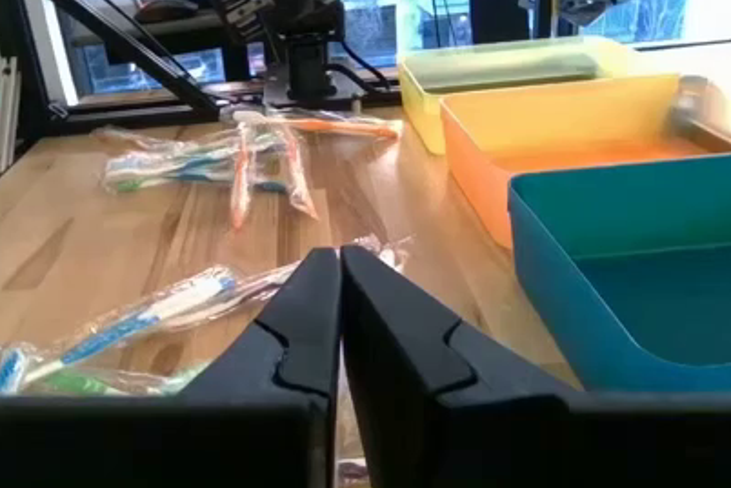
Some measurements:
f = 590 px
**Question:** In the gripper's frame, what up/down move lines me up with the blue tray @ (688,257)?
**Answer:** down: 0.143 metres

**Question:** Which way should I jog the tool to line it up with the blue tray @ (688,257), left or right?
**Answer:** right

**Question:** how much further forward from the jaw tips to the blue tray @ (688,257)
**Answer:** 0.257 metres

